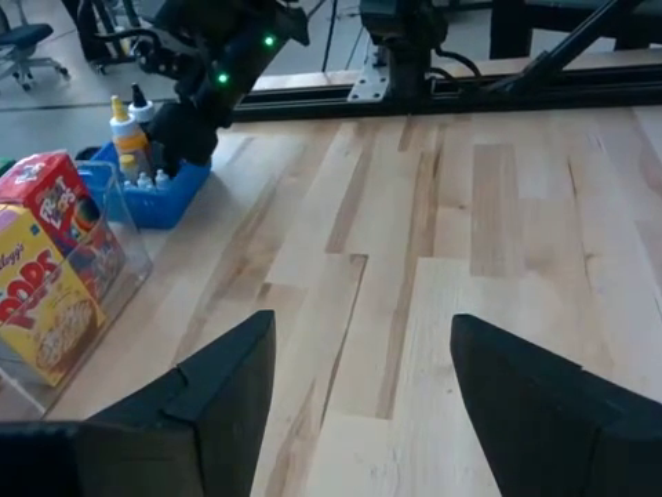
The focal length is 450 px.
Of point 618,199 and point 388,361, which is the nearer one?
point 388,361

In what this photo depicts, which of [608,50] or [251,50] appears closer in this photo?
[251,50]

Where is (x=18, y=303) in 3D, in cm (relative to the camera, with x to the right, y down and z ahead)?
(-22.1, 3.9, 30.9)

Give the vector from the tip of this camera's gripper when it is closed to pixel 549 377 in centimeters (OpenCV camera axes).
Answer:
(2.7, 0.1, -3.8)

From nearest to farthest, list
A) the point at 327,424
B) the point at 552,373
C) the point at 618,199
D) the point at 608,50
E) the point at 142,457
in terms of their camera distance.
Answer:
the point at 142,457 → the point at 552,373 → the point at 327,424 → the point at 618,199 → the point at 608,50

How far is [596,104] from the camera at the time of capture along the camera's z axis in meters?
0.541

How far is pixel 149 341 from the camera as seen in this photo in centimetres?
36.7

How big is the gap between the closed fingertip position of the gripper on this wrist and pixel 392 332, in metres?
0.233

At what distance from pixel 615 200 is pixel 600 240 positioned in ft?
0.202

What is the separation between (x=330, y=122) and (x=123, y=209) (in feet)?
1.028

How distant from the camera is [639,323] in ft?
1.006

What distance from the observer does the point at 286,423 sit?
292 millimetres

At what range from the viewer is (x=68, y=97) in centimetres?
349.8

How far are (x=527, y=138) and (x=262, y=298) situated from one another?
35.4 centimetres

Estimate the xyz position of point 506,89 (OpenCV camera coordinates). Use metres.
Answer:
(0.222, -0.201, 0.566)

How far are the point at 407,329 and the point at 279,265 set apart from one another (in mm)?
139

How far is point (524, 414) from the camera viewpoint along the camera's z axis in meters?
0.075

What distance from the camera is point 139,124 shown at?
497 mm

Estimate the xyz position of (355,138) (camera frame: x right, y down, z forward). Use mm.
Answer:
(31, -142, 579)

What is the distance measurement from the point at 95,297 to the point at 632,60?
0.726m

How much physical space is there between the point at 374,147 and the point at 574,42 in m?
0.275

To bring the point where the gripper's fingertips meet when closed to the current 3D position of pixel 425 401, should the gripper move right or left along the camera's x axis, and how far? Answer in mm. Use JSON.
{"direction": "right", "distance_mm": 53}

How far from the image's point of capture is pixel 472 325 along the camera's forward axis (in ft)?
0.321

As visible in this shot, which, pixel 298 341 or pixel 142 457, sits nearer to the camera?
pixel 142 457

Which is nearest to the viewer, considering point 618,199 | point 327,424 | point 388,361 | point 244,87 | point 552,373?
point 552,373

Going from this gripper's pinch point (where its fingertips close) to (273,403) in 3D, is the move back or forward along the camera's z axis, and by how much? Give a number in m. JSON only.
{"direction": "forward", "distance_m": 0.195}

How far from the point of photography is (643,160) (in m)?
0.447
